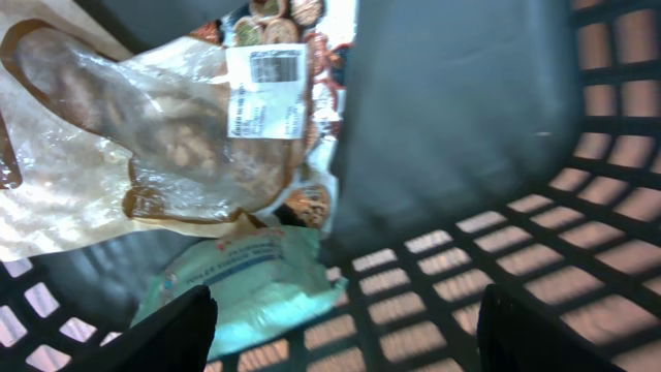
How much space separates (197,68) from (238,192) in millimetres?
70

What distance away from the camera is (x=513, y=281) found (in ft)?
0.53

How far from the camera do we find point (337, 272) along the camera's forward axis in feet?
0.70

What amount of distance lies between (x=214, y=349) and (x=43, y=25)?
16.6 cm

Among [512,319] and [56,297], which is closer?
[512,319]

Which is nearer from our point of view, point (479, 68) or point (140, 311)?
point (140, 311)

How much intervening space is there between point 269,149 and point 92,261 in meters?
0.15

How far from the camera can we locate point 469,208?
23.1 centimetres

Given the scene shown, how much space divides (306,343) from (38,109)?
16.7 cm

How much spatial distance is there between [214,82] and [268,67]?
2.6 cm

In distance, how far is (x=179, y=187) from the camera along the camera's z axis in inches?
7.45

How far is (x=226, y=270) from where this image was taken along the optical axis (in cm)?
18.7

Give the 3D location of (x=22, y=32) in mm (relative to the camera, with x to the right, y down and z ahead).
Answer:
(-131, -65, 141)

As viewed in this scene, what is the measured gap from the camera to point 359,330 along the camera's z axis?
16.5cm

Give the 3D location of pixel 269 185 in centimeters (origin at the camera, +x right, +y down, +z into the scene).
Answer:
(-3.6, -0.1, 19.2)

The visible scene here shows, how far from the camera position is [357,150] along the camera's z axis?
0.734 ft

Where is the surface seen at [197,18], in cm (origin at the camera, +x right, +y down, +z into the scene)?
(-7.8, -9.9, 19.5)

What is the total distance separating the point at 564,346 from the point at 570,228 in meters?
0.14

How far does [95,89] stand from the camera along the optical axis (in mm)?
157

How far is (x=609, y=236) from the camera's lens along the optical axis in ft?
0.54

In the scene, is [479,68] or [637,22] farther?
[479,68]

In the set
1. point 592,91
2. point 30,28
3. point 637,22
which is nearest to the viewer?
point 30,28

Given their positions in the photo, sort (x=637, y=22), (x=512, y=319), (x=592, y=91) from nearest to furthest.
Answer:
1. (x=512, y=319)
2. (x=637, y=22)
3. (x=592, y=91)
